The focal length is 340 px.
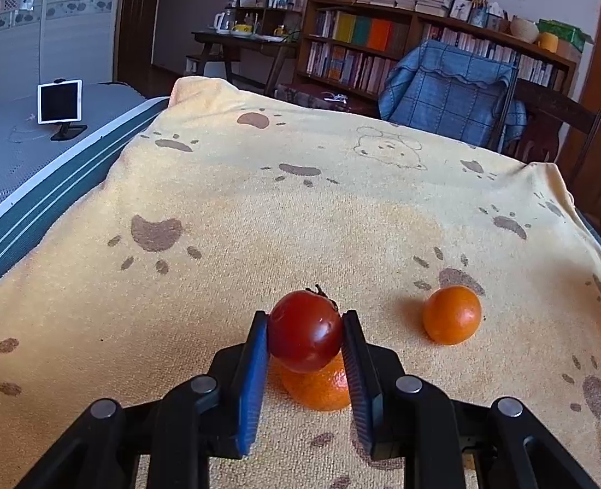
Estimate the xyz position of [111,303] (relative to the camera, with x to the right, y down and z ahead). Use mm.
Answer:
(-113, 36, 176)

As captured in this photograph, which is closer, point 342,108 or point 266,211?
point 266,211

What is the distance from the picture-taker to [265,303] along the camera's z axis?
0.20 m

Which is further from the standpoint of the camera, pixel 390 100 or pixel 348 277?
pixel 390 100

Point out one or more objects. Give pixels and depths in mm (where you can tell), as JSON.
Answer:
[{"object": "orange", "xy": [318, 384], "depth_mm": 137}, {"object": "tomato", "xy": [306, 329], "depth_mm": 110}, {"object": "bookshelf", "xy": [417, 38]}]

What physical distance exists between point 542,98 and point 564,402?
1.25m

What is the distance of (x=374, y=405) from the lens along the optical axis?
0.07 m

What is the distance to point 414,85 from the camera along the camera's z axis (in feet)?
4.27

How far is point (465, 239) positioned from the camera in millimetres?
291

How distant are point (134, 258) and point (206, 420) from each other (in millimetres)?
165

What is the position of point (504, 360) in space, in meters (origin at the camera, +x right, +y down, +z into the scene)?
(0.140, 0.081, 0.192)

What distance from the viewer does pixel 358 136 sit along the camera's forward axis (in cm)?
43.2

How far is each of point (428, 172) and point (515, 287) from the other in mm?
196

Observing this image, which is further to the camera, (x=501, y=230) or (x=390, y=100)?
(x=390, y=100)

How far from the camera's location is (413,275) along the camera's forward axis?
0.804 feet

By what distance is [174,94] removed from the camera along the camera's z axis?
1.419 ft

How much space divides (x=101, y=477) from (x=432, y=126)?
149.9 cm

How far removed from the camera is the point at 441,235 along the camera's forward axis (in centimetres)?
28.8
